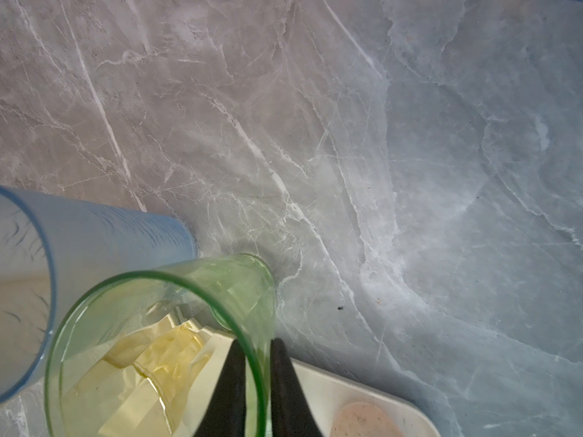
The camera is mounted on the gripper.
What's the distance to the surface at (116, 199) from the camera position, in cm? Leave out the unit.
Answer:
22.5
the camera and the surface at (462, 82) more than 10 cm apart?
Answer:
yes
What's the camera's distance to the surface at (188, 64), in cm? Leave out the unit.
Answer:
22.4
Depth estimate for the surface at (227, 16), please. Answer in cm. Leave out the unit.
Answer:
22.3
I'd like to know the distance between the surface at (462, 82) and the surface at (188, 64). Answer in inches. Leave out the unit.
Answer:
9.4
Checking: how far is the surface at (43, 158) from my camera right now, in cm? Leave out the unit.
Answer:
22.9
